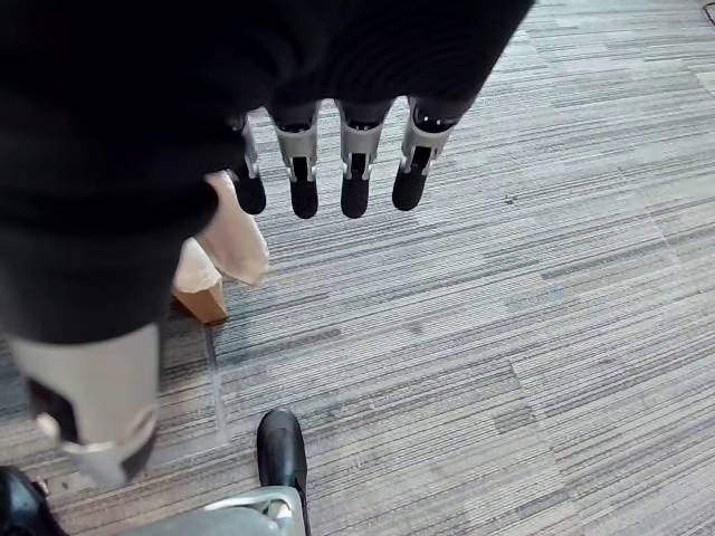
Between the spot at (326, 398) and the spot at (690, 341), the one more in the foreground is the spot at (326, 398).
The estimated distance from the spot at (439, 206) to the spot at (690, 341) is 59 cm.
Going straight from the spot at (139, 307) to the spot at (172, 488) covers 57 cm.
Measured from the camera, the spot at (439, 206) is 77 cm away.
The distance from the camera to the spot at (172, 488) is 52 cm.
